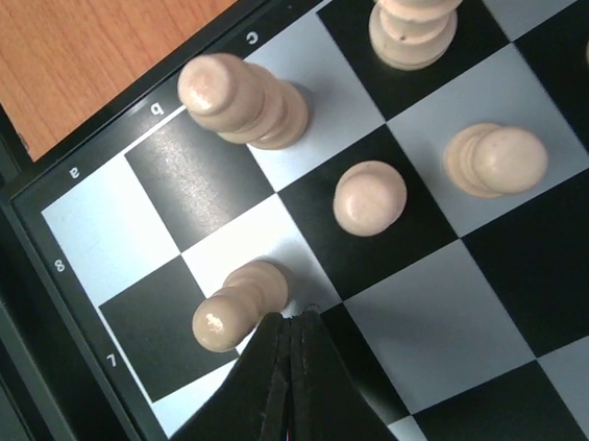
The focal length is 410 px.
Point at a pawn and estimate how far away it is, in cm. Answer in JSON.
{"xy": [492, 160], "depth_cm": 6.7}
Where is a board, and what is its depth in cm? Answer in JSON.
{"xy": [473, 316], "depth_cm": 9.4}
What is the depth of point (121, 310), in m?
0.116
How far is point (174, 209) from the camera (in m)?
0.110
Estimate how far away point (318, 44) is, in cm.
9.8
